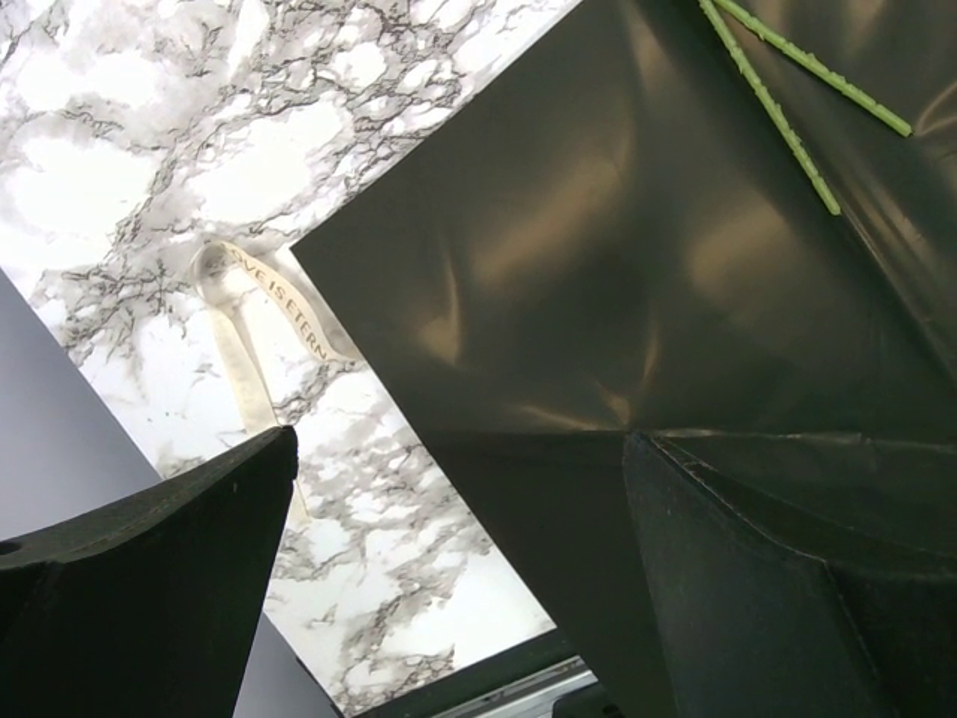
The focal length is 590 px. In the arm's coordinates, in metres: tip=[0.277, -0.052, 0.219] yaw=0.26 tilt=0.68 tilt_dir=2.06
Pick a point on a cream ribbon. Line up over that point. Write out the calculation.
Cream ribbon: pixel (244, 373)
Spot straight below the gripper: (531, 330)
Gap right in the image: about -0.194 m
Gap up in the image: about -0.037 m
Image right, in the arm's axes = (cos(yaw), sin(yaw)) = (cos(0.26), sin(0.26)) = (0.966, 0.257)
Image up, in the arm's axes = (-sin(yaw), cos(yaw)) = (-0.257, 0.966)
Move = gap right * image right + gap up * image up = -0.194 * (0.966, 0.257) + (-0.037) * (-0.257, 0.966) = (-0.178, -0.086) m
New position = tip + move = (0.277, -0.052) + (-0.178, -0.086) = (0.099, -0.138) m
Length of the move = sqrt((-0.178)^2 + (-0.086)^2) = 0.198 m
Lined up to begin with (within 0.02 m)? 0.198 >= 0.02, so no
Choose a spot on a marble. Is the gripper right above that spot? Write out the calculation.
Marble: pixel (171, 126)
Spot straight below the gripper: (531, 330)
Gap right in the image: about -0.225 m
Gap up in the image: about 0.118 m
Image right, in the arm's axes = (cos(yaw), sin(yaw)) = (cos(0.26), sin(0.26)) = (0.966, 0.257)
Image up, in the arm's axes = (-sin(yaw), cos(yaw)) = (-0.257, 0.966)
Move = gap right * image right + gap up * image up = -0.225 * (0.966, 0.257) + 0.118 * (-0.257, 0.966) = (-0.248, 0.056) m
New position = tip + move = (0.277, -0.052) + (-0.248, 0.056) = (0.029, 0.004) m
Length of the move = sqrt((-0.248)^2 + 0.056^2) = 0.254 m
Lined up (within 0.02 m)? 0.254 >= 0.02, so no
